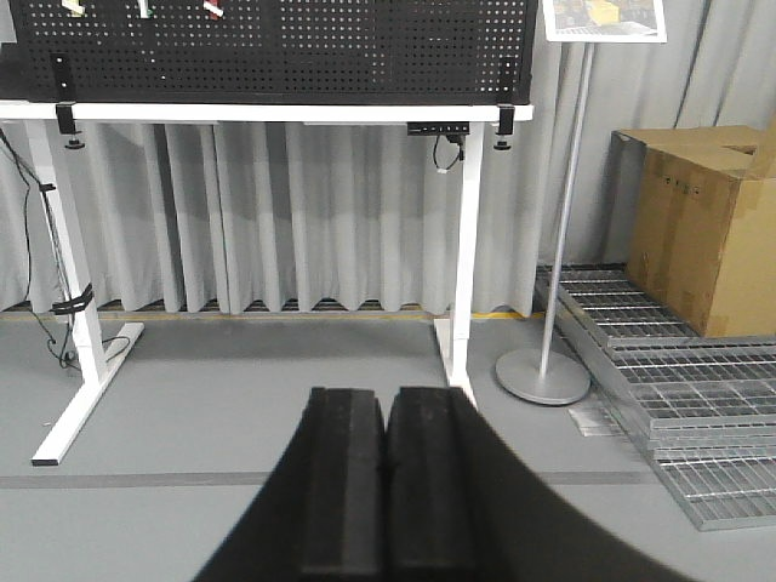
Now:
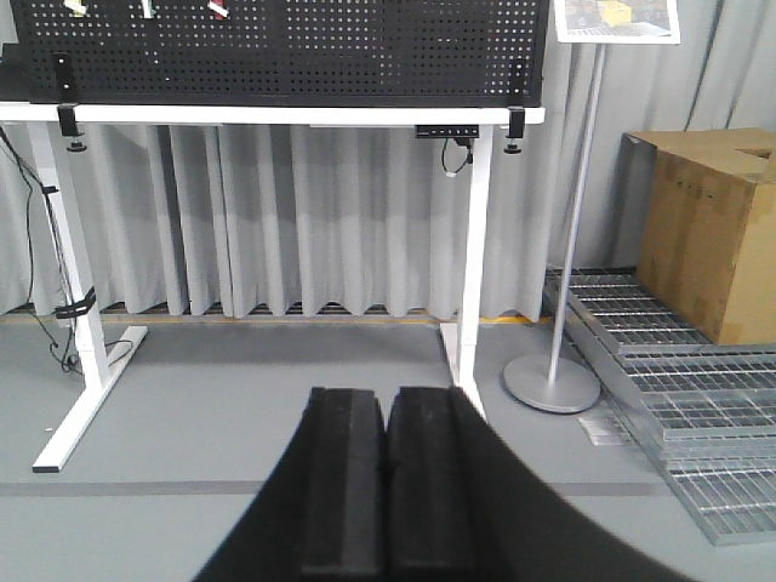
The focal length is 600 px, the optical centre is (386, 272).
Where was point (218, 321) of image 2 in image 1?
[215, 318]
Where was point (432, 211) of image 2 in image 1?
[425, 208]
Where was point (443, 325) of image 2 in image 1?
[436, 320]
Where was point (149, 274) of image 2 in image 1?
[146, 272]
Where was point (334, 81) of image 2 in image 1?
[327, 80]
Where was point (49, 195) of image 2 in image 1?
[46, 193]
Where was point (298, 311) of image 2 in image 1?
[294, 307]
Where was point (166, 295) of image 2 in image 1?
[163, 292]
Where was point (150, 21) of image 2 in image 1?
[147, 21]
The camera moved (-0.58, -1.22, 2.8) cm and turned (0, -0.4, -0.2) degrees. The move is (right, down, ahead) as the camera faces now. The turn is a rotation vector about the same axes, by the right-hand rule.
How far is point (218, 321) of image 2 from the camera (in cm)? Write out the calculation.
Same point in image 1: (215, 318)
Lens distortion: small
Corrected for the turn = (215, 318) rotated by (0, 0.4, 0.2) degrees = (219, 317)
Shift in y = 317 − 321 = -4 px, too small to triangulate
Estimated depth ≈ 214.6 cm
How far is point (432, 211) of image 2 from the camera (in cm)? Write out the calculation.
Same point in image 1: (425, 208)
Lens distortion: small
Corrected for the turn = (425, 208) rotated by (0, 0.4, 0.2) degrees = (429, 208)
Shift in x = 429 − 432 = -3 px, too small to triangulate
Estimated depth ≈ 200.9 cm
